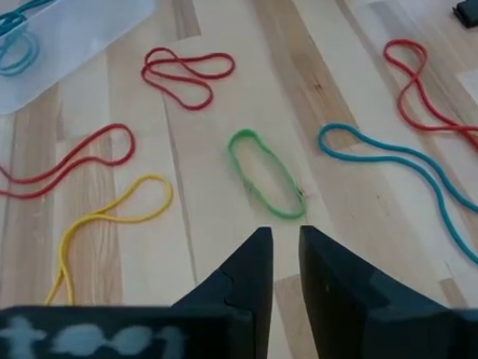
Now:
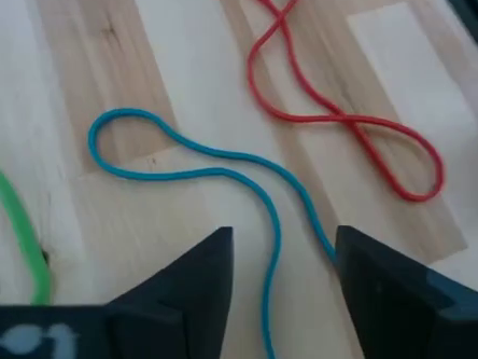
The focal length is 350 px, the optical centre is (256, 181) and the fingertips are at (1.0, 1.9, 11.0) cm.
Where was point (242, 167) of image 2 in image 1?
[404, 156]
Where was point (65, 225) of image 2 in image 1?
[308, 180]
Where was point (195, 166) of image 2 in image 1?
[376, 154]
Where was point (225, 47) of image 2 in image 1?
[383, 93]
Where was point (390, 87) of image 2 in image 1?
out of view
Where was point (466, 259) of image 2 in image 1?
out of view
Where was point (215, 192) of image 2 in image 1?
[390, 169]
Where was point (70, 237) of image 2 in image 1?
[311, 185]
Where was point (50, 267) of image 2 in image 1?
[304, 198]
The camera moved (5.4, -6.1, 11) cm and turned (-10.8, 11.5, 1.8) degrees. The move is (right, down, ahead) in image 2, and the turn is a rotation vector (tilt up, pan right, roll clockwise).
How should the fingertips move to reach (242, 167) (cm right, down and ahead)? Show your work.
Same point in image 1: (404, 156)
Lens distortion: small
With the camera's turn undone = (404, 156) rotated by (10.8, -11.5, -1.8) degrees = (328, 88)
Parallax in x = 328 - 242 = 86 px
Pixels from centre = 328 - 256 = 72 px
Depth = (focal length * move right - pixels from centre * move ahead) / parallax = (350 * 5.4 - 72 * 11) / 86 = (1890 - 792) / 86 = 1098 / 86 = 12.8 cm
Right of the camera = (x - centre x) * depth / focal length = (242 - 256) * 12.8 / 350 = -0.5 cm
Down from the camera = (y - centre y) * depth / focal length = (167 - 181) * 12.8 / 350 = -0.5 cm
From the fingertips = (right, down, depth) - fingertips = (-0.5, -0.5, 12.8) - (1.0, 1.9, 11.0) = (-1.5, -2.4, 1.8) cm
Would the fingertips close on that exact spot? no
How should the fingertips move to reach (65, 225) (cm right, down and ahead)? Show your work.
Same point in image 1: (308, 180)
Lens distortion: small
With the camera's turn undone = (308, 180) rotated by (10.8, -11.5, -1.8) degrees = (236, 113)
Parallax in x = 236 - 65 = 171 px
Pixels from centre = 236 - 256 = -20 px
Depth = (focal length * move right - pixels from centre * move ahead) / parallax = (350 * 5.4 - (-20) * 11) / 171 = (1890 - (-220)) / 171 = 2110 / 171 = 12.3 cm
Right of the camera = (x - centre x) * depth / focal length = (65 - 256) * 12.3 / 350 = -6.7 cm
Down from the camera = (y - centre y) * depth / focal length = (225 - 181) * 12.3 / 350 = 1.5 cm
From the fingertips = (right, down, depth) - fingertips = (-6.7, 1.5, 12.3) - (1.0, 1.9, 11.0) = (-7.7, -0.4, 1.3) cm
Would the fingertips close on that exact spot? no
